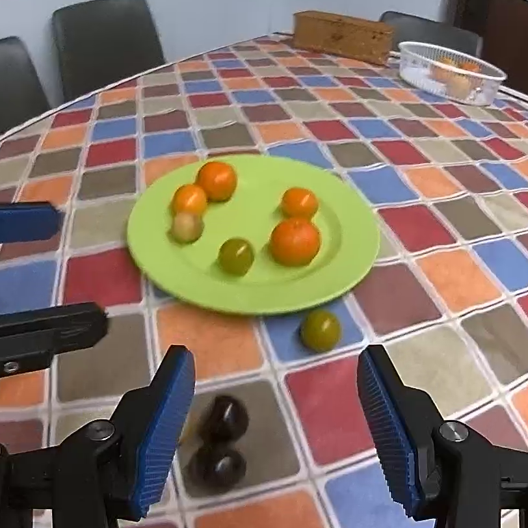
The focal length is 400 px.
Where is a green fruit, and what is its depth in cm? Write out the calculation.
Position in the image: (322, 330)
Edge pixels: (305, 345), (335, 316)
Size in the image = √((335 − 305)² + (345 − 316)²) = 42 px
Real size ≈ 2.8 cm
Depth = focal length × real size ÷ size in the image = 400 × 2.8 ÷ 42 = 26.7 cm
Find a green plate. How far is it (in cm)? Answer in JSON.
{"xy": [188, 271], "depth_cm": 30.0}
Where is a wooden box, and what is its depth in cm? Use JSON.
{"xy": [333, 34], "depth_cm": 91.2}
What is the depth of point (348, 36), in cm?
90.2
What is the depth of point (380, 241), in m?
0.367
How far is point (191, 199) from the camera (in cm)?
34.7
